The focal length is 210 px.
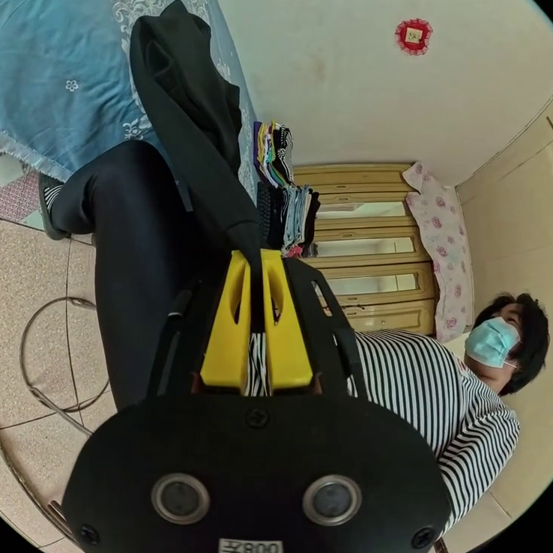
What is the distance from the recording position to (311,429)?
4.8 centimetres

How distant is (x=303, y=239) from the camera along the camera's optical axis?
4.567 feet

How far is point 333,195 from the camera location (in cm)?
213.0

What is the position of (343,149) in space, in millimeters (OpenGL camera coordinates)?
(747, 1334, -1951)

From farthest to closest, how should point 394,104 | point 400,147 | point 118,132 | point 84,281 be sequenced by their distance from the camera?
1. point 400,147
2. point 394,104
3. point 84,281
4. point 118,132

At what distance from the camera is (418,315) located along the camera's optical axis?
1.960 meters

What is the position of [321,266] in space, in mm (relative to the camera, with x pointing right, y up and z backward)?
(461, 101, -2156)

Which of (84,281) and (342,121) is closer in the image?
(84,281)

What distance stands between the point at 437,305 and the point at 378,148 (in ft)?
5.691

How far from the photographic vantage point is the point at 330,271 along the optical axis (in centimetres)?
213.5

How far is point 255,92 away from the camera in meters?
1.177

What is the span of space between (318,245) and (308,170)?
87.1 cm

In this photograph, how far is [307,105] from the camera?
1341mm

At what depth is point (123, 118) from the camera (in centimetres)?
26.7

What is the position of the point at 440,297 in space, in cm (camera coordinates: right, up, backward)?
(164.8, -24.2, -177.4)

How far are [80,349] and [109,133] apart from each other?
2.941ft

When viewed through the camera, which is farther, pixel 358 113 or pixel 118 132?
pixel 358 113

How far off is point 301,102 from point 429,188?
1.760 m

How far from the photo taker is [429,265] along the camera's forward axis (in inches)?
77.53

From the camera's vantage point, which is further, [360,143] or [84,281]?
[360,143]

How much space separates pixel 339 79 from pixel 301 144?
0.831 metres

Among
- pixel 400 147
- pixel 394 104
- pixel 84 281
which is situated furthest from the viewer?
pixel 400 147

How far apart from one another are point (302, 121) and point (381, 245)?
144.6 cm
